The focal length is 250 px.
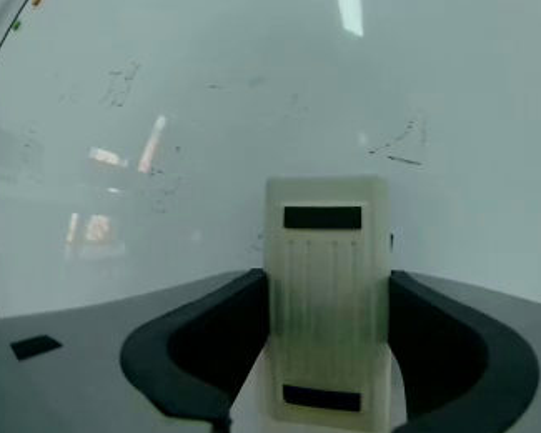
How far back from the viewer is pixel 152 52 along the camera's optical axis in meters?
0.179

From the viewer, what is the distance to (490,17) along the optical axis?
0.089 metres

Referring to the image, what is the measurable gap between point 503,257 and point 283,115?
0.475 feet

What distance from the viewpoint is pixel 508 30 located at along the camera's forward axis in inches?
3.34

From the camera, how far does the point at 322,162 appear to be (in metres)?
0.130

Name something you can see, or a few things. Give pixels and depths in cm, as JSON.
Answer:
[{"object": "whiteboard", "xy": [505, 4], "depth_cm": 8.3}, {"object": "eraser", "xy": [325, 270], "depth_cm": 9.8}]

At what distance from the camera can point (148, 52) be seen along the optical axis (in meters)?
0.181

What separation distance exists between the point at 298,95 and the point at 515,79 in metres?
0.137

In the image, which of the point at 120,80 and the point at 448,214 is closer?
the point at 448,214

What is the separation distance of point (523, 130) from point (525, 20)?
0.091 m

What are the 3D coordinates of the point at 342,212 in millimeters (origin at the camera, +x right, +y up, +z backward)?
(27, 1, -95)

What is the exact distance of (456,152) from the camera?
0.343 feet

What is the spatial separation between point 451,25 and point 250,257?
7.46 inches

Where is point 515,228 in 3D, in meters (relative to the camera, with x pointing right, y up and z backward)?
(0.123, -0.015, -0.094)

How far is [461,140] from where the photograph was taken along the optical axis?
103 mm

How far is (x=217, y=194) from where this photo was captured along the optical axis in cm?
15.1

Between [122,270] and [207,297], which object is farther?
[122,270]
